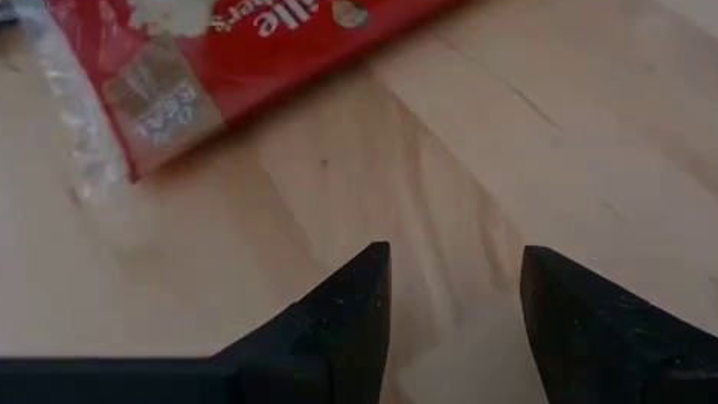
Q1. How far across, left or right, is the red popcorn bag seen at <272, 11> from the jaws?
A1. Roughly 59 mm left for the red popcorn bag seen at <272, 11>.

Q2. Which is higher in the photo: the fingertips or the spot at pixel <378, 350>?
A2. The fingertips are higher in the photo.

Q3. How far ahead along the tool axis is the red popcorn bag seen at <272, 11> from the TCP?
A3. Something like 74 mm.

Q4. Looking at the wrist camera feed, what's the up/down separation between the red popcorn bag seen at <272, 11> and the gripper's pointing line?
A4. 53 mm up.

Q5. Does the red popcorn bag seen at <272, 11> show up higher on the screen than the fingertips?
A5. Yes.

